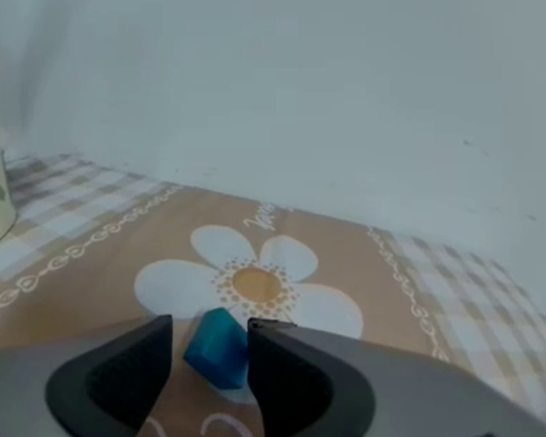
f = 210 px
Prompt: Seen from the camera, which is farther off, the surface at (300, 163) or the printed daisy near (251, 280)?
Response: That would be the surface at (300, 163).

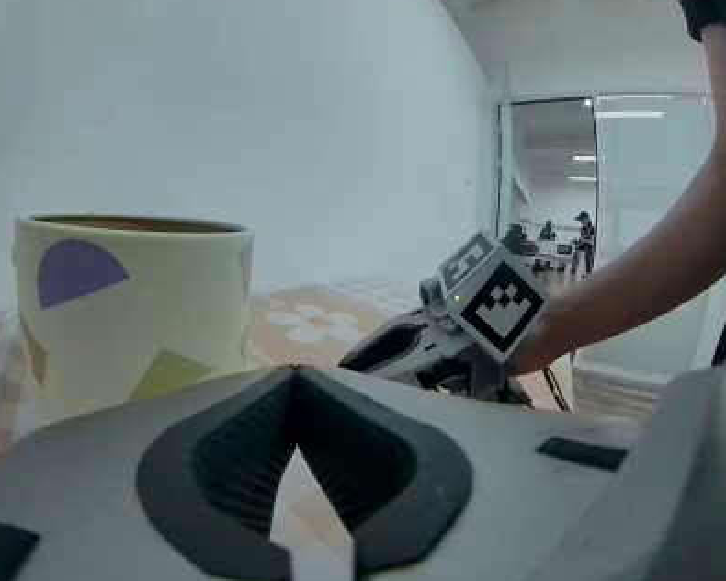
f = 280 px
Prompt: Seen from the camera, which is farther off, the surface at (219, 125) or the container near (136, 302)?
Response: That would be the surface at (219, 125).

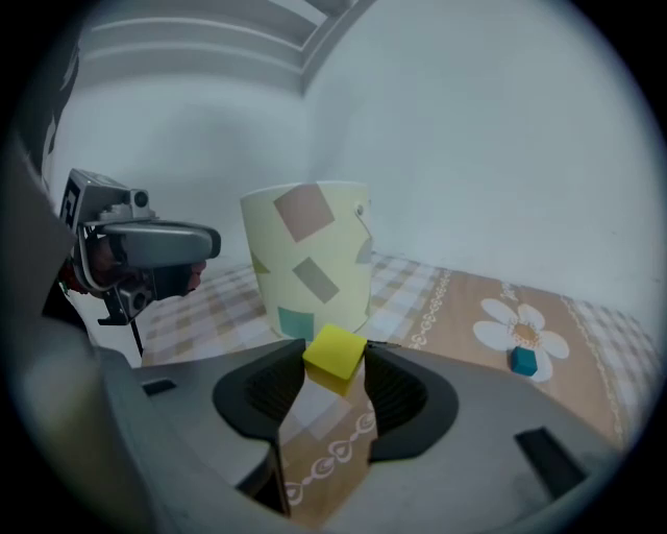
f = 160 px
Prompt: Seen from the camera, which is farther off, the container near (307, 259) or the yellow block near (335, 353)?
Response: That would be the container.

